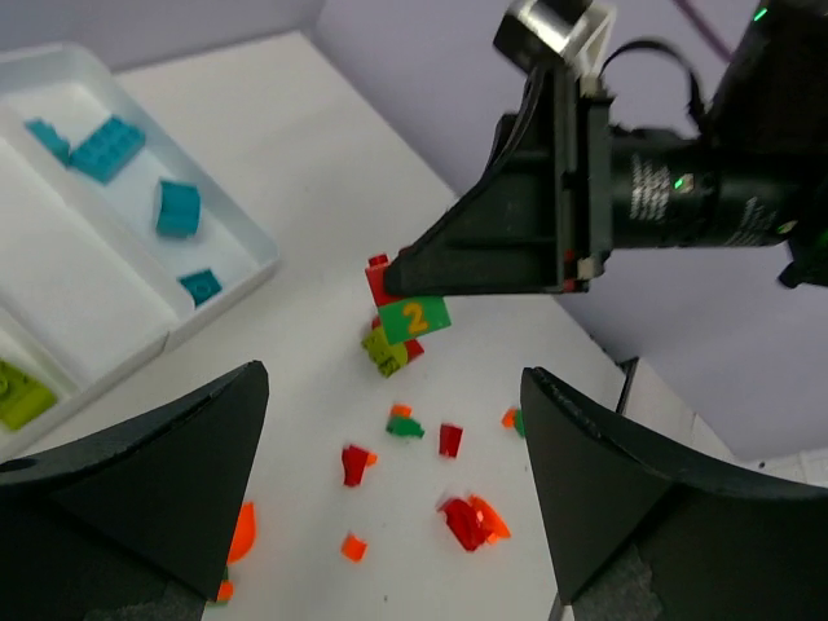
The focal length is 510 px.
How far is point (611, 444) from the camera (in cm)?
8.7
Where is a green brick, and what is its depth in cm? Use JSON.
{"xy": [412, 317], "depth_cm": 25.1}
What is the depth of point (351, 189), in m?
0.62
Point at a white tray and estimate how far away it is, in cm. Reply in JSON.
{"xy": [93, 298], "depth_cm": 40.0}
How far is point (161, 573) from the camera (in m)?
0.09
